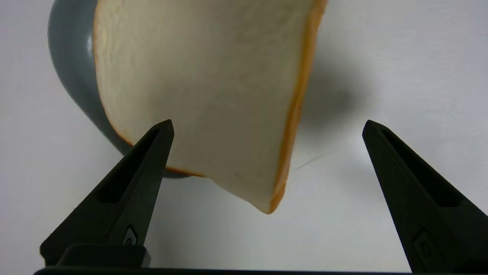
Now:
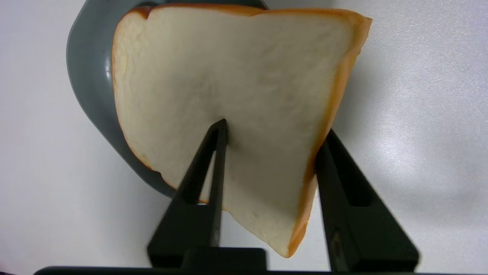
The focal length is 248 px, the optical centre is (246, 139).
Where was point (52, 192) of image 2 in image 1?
[37, 192]
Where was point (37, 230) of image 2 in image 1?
[21, 236]
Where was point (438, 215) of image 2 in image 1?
hidden
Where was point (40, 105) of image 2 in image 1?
[24, 100]
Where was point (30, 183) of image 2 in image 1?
[14, 185]
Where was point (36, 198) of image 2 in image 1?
[20, 201]
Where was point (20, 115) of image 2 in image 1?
[3, 113]
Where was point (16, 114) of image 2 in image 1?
[0, 112]
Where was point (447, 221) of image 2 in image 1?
hidden
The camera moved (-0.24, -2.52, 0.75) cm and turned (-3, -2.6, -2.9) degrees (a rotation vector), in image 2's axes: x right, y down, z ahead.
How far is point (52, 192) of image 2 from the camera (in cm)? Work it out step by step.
Match in image 1: (37, 192)
Lens distortion: small
With the camera's turn undone = (37, 192) rotated by (3, 2.6, 2.9) degrees = (55, 167)
Disparity in y = 167 - 192 = -25 px
Pixels from centre = 167 - 139 = 28 px
Depth = (focal length * move down - pixels from centre * move ahead) / disparity = (248 * (-2.52) - 28 * 0.75) / (-25) = (-624.96 - 21) / (-25) = -645.96 / (-25) = 25.8 cm
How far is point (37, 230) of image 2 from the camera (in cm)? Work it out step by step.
Match in image 1: (21, 236)
Lens distortion: small
With the camera's turn undone = (21, 236) rotated by (3, 2.6, 2.9) degrees = (40, 207)
Disparity in y = 207 - 230 = -23 px
Pixels from centre = 207 - 139 = 68 px
Depth = (focal length * move down - pixels from centre * move ahead) / disparity = (248 * (-2.52) - 68 * 0.75) / (-23) = (-624.96 - 51) / (-23) = -675.96 / (-23) = 29.4 cm
